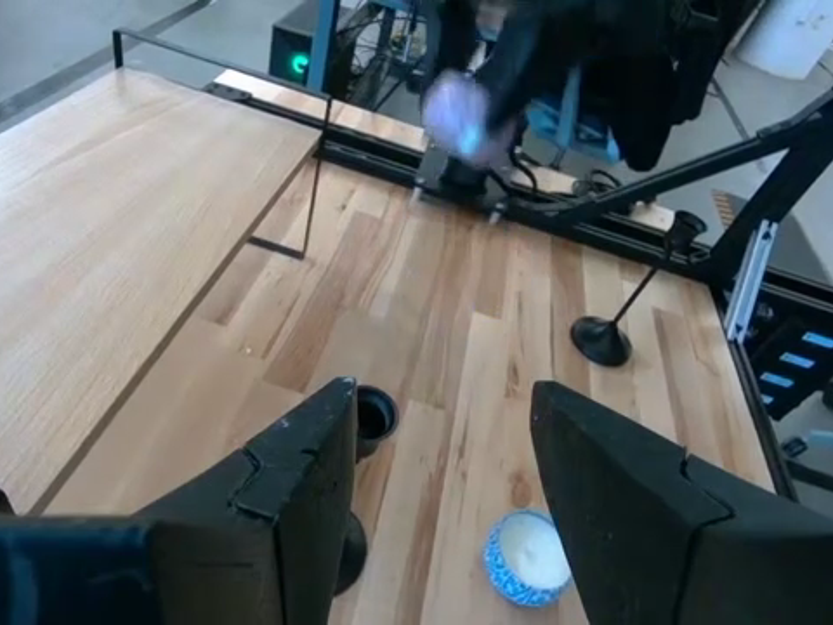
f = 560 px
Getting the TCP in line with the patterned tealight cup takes 8.1 cm to the right and 23.9 cm down.
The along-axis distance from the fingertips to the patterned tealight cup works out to 22.1 cm.
